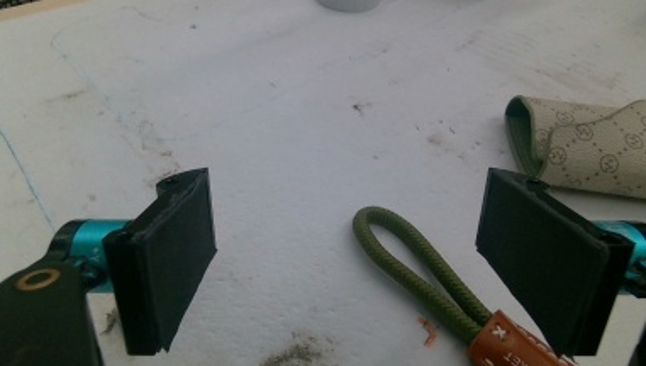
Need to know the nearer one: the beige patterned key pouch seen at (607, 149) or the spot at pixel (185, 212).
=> It's the spot at pixel (185, 212).
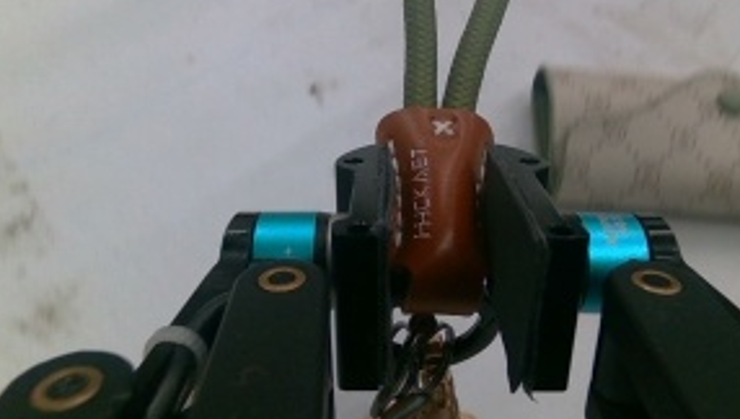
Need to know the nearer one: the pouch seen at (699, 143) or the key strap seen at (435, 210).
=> It's the key strap.
